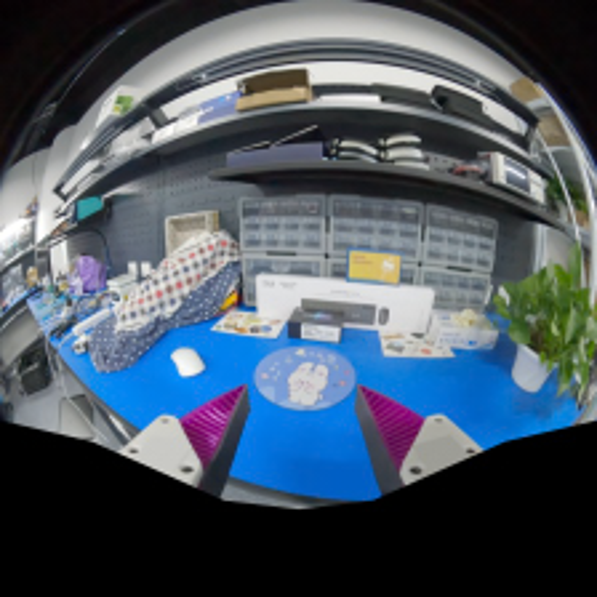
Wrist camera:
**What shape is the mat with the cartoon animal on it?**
The mat is round.

**Relative to the camera, is the round pale mat at (305, 379) nearer than the patterned bag at (166, 281)?**
yes

**What distance separates the white mouse at (187, 361) from the camera? Use a full sentence.**
From where the picture was taken, the white mouse at (187, 361) is about 465 millimeters away.

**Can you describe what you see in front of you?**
I see a blue-topped workbench with a round mat, a white mouse, patterned fabric, boxes and a potted plant, with clear storage drawers and shelves behind it and my two gripper fingers in front.

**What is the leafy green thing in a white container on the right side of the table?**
It is a potted plant.

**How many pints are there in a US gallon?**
Eight pints

